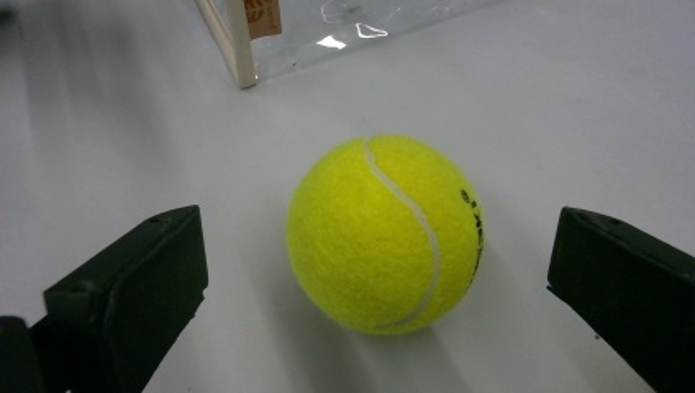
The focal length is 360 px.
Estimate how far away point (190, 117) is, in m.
0.198
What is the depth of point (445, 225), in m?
0.095
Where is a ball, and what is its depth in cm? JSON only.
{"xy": [386, 234], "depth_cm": 9.2}
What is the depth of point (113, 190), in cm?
17.6
